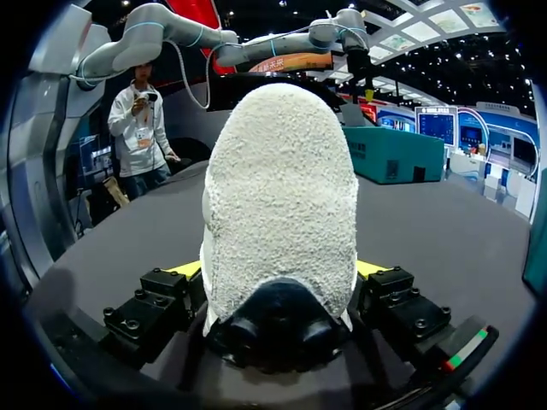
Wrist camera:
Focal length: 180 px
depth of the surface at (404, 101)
5.0 meters

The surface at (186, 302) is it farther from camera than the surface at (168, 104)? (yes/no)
no

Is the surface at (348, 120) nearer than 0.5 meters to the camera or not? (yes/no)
no

